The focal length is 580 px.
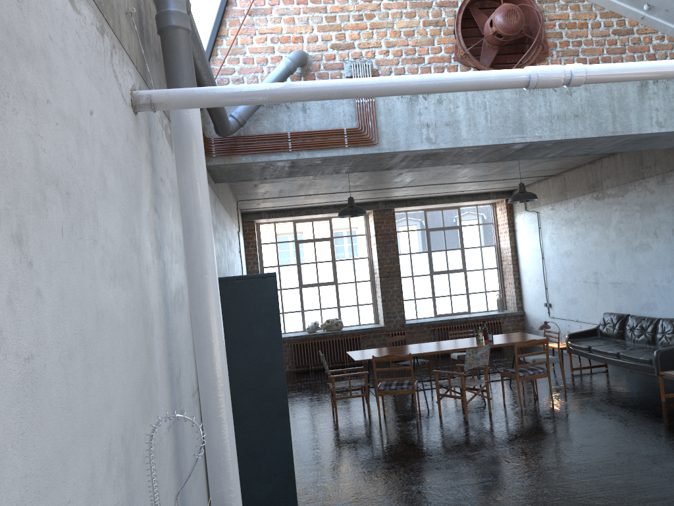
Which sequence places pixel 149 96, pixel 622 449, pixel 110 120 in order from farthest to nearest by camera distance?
pixel 622 449, pixel 149 96, pixel 110 120

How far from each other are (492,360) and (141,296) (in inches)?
448

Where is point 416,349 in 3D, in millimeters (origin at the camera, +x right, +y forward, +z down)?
(1281, 9349, 1544)

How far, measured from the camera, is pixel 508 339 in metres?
9.46

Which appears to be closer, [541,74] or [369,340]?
[541,74]

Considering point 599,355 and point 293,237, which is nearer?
point 599,355

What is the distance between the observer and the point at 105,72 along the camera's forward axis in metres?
2.20

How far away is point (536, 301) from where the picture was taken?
14.0 m

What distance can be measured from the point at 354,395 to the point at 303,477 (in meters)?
2.60

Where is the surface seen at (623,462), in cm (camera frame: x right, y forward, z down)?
(296, 602, 216)

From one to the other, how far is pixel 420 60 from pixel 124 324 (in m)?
4.99

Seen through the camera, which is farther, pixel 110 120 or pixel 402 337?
pixel 402 337

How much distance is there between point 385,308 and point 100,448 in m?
12.8

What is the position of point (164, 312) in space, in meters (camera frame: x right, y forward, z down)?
(-0.87, 2.93, 0.30)

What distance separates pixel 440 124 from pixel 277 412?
3322 mm

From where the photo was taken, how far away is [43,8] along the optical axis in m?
1.58

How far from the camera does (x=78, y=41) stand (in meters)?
1.89

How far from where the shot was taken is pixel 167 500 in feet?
8.52

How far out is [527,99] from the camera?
623 centimetres

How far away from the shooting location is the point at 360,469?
21.7 ft

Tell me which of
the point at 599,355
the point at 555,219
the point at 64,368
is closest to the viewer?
the point at 64,368

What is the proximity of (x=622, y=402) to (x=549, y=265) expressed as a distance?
17.3 feet

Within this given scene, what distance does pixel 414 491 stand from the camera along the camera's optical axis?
229 inches
